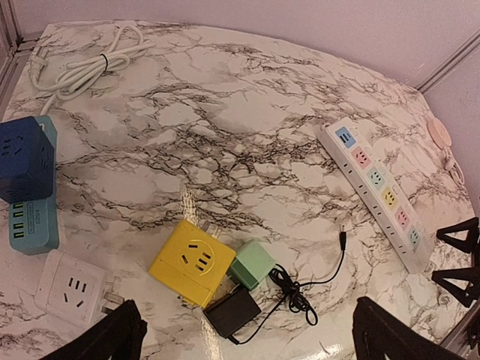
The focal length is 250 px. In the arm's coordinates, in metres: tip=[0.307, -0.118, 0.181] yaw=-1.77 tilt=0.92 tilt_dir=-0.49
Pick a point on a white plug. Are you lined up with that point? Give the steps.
White plug: pixel (72, 285)
Where the gripper would land, going straight down: (198, 305)
Offset right in the image ≈ -0.108 m
Offset up in the image ≈ 0.006 m
Image right, in the arm's axes = (cos(yaw), sin(yaw)) = (cos(-1.77), sin(-1.77)) = (-0.198, -0.980)
Image up, in the arm's axes = (-sin(yaw), cos(yaw)) = (0.980, -0.198)
Move = offset right × image right + offset up × image up = -0.108 × (-0.198, -0.980) + 0.006 × (0.980, -0.198) = (0.027, 0.105) m
Target = tip + move = (0.307, -0.118) + (0.027, 0.105) = (0.334, -0.013) m
Length of the move = √(0.027² + 0.105²) = 0.108 m
Lined up (within 0.02 m)? 0.108 ≥ 0.02, so no
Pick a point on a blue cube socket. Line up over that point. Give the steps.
Blue cube socket: pixel (27, 163)
Where the gripper would land, going straight down: (198, 305)
Offset right in the image ≈ -0.160 m
Offset up in the image ≈ 0.093 m
Image right, in the arm's axes = (cos(yaw), sin(yaw)) = (cos(-1.77), sin(-1.77)) = (-0.198, -0.980)
Image up, in the arm's axes = (-sin(yaw), cos(yaw)) = (0.980, -0.198)
Move = offset right × image right + offset up × image up = -0.160 × (-0.198, -0.980) + 0.093 × (0.980, -0.198) = (0.123, 0.138) m
Target = tip + move = (0.307, -0.118) + (0.123, 0.138) = (0.430, 0.020) m
Length of the move = √(0.123² + 0.138²) = 0.185 m
Lined up to begin with (within 0.02 m)? 0.185 ≥ 0.02, so no
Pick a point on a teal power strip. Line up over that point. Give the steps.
Teal power strip: pixel (32, 219)
Where the gripper would land, going straight down: (198, 305)
Offset right in the image ≈ -0.172 m
Offset up in the image ≈ 0.061 m
Image right, in the arm's axes = (cos(yaw), sin(yaw)) = (cos(-1.77), sin(-1.77)) = (-0.198, -0.980)
Image up, in the arm's axes = (-sin(yaw), cos(yaw)) = (0.980, -0.198)
Move = offset right × image right + offset up × image up = -0.172 × (-0.198, -0.980) + 0.061 × (0.980, -0.198) = (0.094, 0.156) m
Target = tip + move = (0.307, -0.118) + (0.094, 0.156) = (0.401, 0.038) m
Length of the move = √(0.094² + 0.156²) = 0.182 m
Lined up to begin with (within 0.02 m)? 0.182 ≥ 0.02, so no
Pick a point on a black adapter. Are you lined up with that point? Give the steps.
Black adapter: pixel (235, 309)
Where the gripper would land, going straight down: (198, 305)
Offset right in the image ≈ 0.044 m
Offset up in the image ≈ -0.005 m
Image right, in the arm's axes = (cos(yaw), sin(yaw)) = (cos(-1.77), sin(-1.77)) = (-0.198, -0.980)
Image up, in the arm's axes = (-sin(yaw), cos(yaw)) = (0.980, -0.198)
Move = offset right × image right + offset up × image up = 0.044 × (-0.198, -0.980) + (-0.005) × (0.980, -0.198) = (-0.014, -0.042) m
Target = tip + move = (0.307, -0.118) + (-0.014, -0.042) = (0.293, -0.160) m
Length of the move = √((-0.014)² + (-0.042)²) = 0.044 m
Lined up (within 0.02 m)? 0.044 ≥ 0.02, so no
